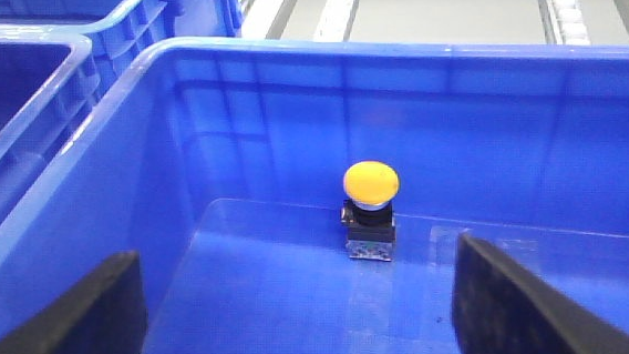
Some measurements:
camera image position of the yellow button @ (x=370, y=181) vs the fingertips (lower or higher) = higher
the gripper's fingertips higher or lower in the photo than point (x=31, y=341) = higher
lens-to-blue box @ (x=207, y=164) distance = 438 mm
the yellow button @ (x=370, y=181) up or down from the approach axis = down
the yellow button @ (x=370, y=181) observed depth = 364 mm
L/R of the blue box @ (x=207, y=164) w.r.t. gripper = left
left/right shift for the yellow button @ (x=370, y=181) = right 54 mm
